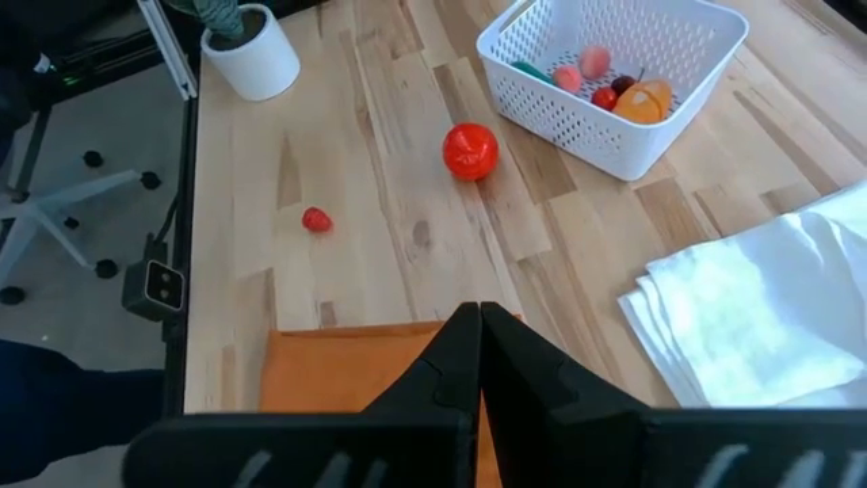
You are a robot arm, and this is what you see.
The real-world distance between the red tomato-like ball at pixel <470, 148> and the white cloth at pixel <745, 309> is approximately 26.0 cm.
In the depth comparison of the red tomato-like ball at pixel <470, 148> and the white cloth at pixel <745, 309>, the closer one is the white cloth.
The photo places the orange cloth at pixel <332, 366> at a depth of 37.0 cm.
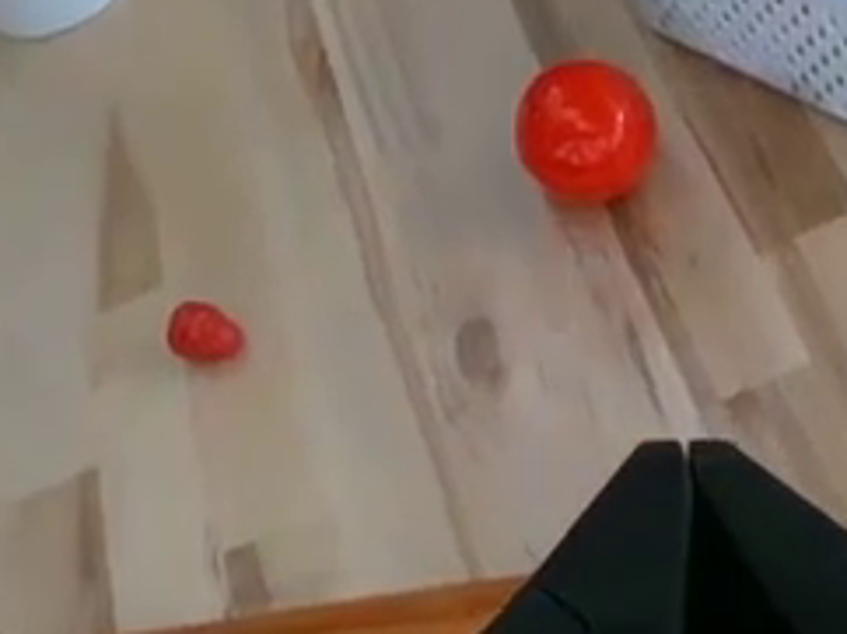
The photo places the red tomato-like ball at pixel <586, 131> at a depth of 42.4 cm.
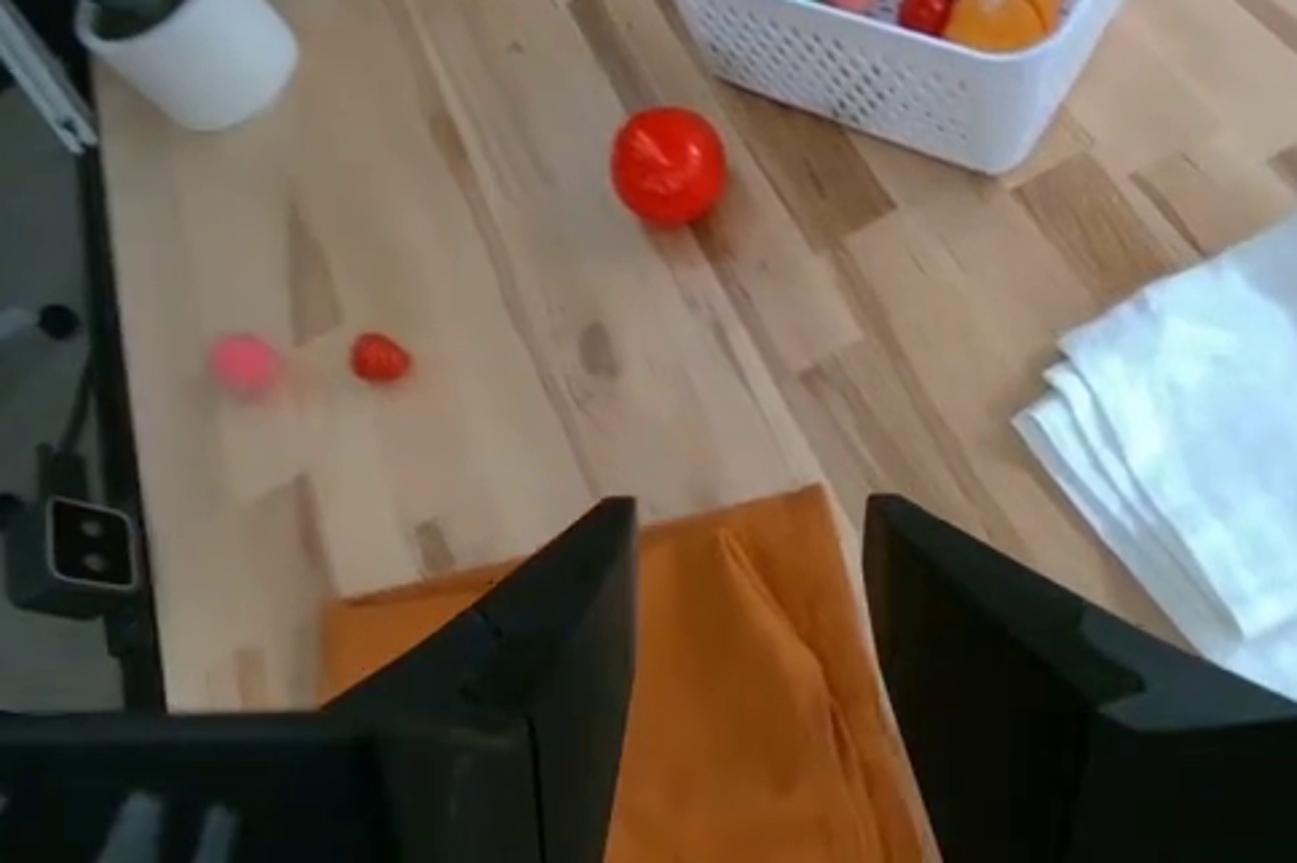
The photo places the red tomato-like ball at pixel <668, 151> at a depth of 39.5 cm.
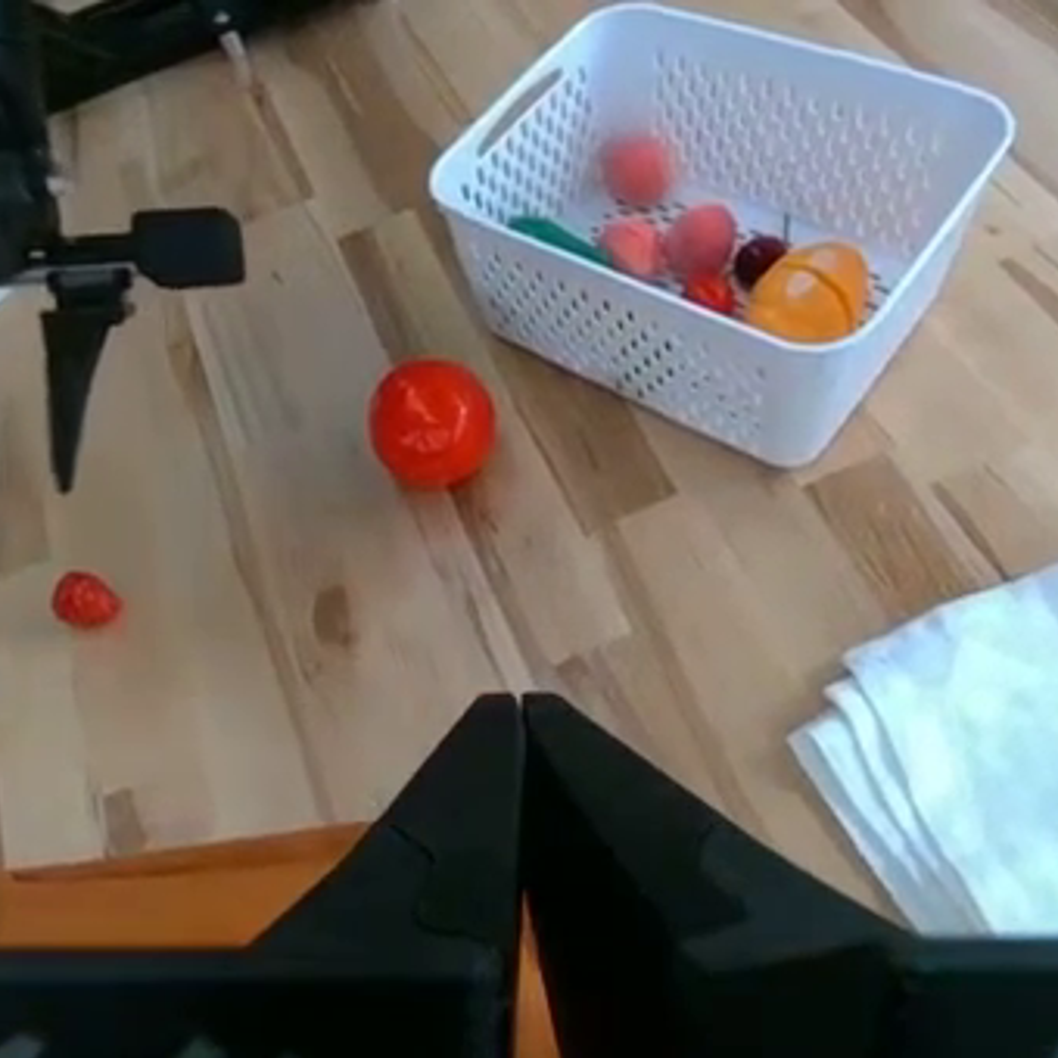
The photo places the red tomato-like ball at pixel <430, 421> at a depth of 42.0 cm.
